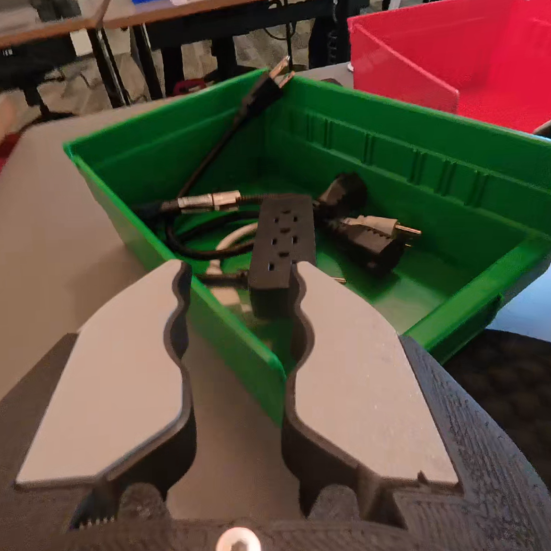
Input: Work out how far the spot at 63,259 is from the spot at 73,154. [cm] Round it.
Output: 11 centimeters
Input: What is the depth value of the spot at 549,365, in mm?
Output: 221 millimeters
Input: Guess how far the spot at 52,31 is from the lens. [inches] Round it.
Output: 55 inches
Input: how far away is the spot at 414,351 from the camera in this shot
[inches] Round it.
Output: 4 inches
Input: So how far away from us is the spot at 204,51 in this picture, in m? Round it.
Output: 3.42 meters
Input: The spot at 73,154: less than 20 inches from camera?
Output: Yes
